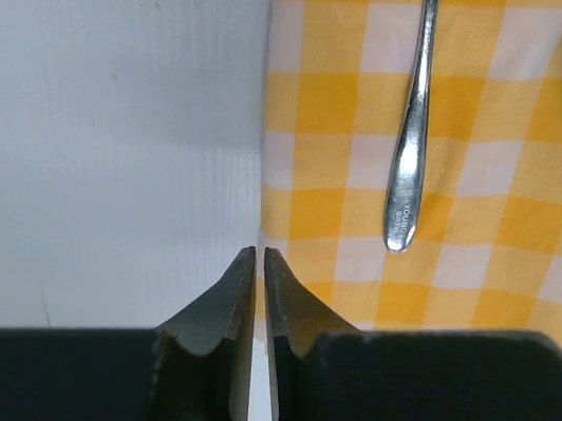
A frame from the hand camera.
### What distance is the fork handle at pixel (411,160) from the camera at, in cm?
18.0 cm

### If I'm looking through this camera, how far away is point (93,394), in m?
0.030 m

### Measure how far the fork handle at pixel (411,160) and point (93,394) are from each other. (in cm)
16.9 cm

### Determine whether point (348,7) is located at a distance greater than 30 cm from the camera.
No

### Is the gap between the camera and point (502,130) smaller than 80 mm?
No

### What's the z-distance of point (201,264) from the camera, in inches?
8.6 in

